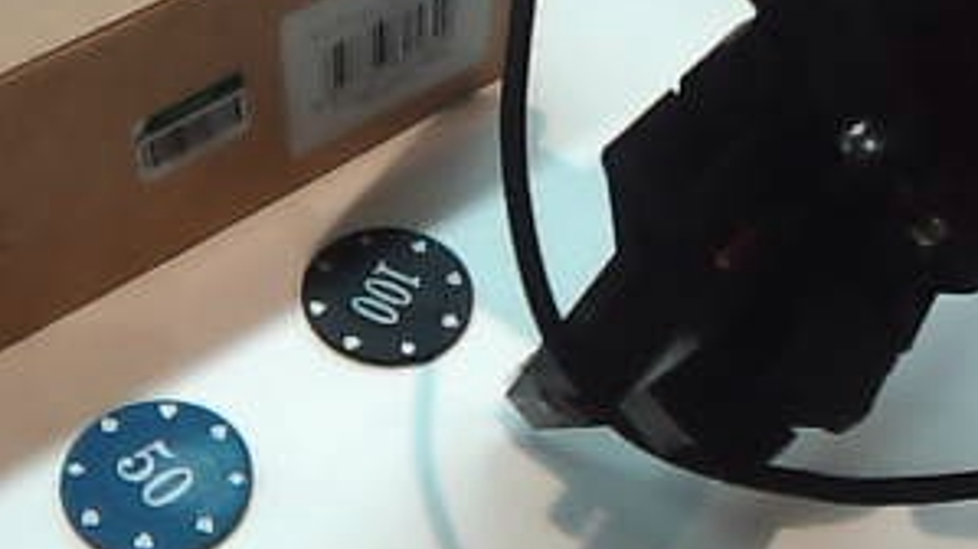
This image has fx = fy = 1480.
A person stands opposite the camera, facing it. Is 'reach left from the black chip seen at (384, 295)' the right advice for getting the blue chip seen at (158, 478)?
No
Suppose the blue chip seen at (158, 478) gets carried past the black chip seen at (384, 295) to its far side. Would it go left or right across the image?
Right
